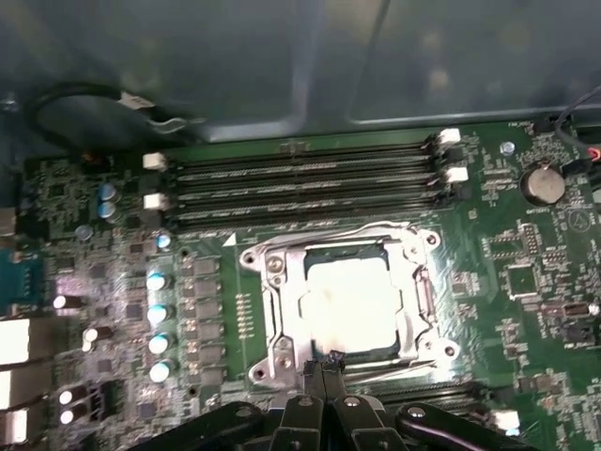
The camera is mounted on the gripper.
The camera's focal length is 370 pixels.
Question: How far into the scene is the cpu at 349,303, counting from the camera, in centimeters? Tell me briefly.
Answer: Measured from the camera, the cpu at 349,303 is 18.1cm away.

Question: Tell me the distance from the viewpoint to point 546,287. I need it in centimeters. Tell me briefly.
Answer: The camera sees point 546,287 at a depth of 19.5cm.

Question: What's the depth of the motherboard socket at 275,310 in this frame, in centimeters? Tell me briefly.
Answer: The distance between the lens and the motherboard socket at 275,310 is 18.1cm.

